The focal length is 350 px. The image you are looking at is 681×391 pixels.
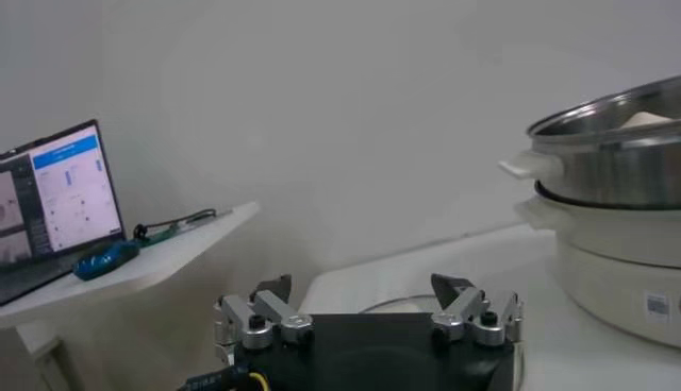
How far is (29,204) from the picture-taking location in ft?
2.404

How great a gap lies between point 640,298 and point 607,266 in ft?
0.121

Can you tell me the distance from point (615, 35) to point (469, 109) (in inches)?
10.71

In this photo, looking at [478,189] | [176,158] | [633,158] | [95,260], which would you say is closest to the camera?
[633,158]

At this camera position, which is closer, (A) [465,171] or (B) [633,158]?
(B) [633,158]

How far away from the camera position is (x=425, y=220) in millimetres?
756

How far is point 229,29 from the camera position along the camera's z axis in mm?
731

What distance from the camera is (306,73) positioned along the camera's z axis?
0.724 metres

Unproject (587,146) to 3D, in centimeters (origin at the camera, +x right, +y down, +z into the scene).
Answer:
(22.3, -4.8, 31.6)

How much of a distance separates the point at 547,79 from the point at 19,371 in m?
1.165

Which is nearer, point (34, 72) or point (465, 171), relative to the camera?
point (465, 171)

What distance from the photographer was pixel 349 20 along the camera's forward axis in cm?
68.7

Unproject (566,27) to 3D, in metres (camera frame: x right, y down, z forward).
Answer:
(0.403, -0.311, 0.626)

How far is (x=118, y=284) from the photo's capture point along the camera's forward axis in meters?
0.387

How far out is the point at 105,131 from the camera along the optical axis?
837 mm

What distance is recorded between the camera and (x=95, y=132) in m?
0.695

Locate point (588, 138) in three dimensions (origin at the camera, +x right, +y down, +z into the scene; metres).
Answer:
(0.221, -0.054, 0.312)

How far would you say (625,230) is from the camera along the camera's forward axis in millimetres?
317

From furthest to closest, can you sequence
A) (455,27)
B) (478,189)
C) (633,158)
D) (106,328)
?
(106,328) → (478,189) → (455,27) → (633,158)

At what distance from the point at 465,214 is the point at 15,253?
967 mm

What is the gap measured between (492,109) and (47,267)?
35.87 inches

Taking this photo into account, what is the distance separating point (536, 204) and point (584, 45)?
16.22 inches

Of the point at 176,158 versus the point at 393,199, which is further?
the point at 176,158
